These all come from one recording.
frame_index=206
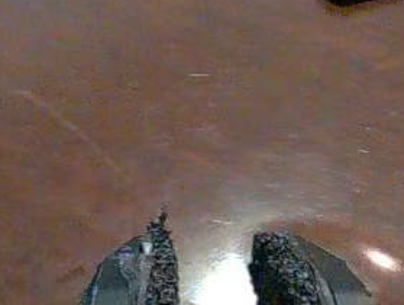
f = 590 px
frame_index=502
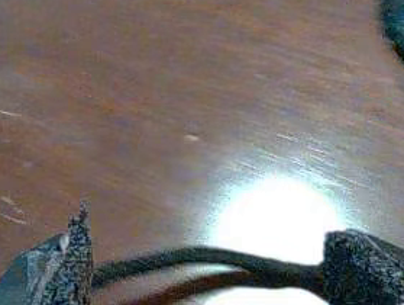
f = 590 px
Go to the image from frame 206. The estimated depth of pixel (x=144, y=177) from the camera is 173 mm.
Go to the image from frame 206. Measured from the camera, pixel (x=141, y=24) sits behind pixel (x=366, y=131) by 42 mm.
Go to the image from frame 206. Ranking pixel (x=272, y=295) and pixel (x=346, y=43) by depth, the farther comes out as pixel (x=346, y=43).
